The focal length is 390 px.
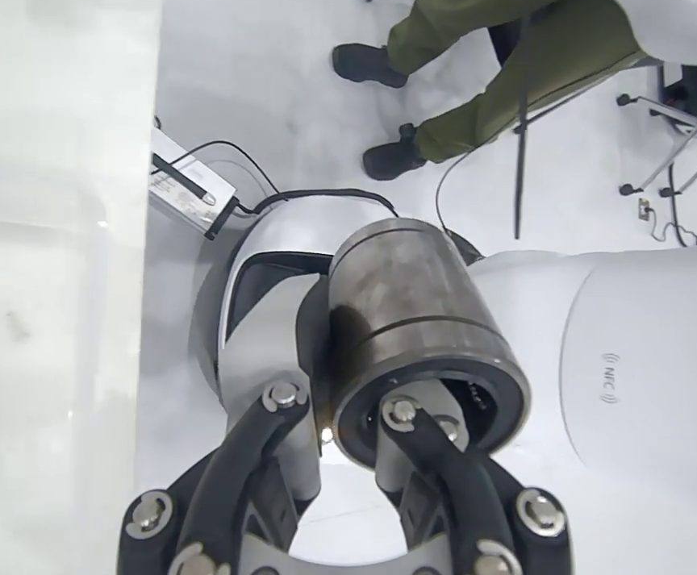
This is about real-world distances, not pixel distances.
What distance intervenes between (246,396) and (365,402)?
1.30 inches

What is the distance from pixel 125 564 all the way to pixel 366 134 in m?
1.318

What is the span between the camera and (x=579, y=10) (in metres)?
0.728

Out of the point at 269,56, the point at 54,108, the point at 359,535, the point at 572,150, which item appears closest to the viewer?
the point at 54,108

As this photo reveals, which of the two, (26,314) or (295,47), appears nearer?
(26,314)

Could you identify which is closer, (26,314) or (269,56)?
(26,314)

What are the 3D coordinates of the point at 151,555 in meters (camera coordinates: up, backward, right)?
(-0.048, -0.065, -0.036)

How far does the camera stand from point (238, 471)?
0.077 meters

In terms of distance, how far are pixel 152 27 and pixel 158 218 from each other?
0.782 metres

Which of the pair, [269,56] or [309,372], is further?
[269,56]

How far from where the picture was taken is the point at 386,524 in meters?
1.284

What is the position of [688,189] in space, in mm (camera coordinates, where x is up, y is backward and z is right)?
(651, -2405, 2221)

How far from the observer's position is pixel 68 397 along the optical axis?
0.263 m

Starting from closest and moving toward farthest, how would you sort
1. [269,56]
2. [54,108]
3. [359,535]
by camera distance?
[54,108]
[269,56]
[359,535]

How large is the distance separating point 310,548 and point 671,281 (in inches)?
49.33

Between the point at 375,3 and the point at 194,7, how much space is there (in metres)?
0.596

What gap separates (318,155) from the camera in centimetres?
117.9

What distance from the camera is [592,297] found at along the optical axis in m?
0.313

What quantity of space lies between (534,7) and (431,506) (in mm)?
985

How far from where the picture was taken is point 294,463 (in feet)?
0.304

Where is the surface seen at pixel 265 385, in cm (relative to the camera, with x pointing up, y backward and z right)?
(-2.7, -10.3, -2.2)

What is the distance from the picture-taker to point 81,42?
0.276 metres

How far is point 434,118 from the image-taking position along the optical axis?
115.2 cm
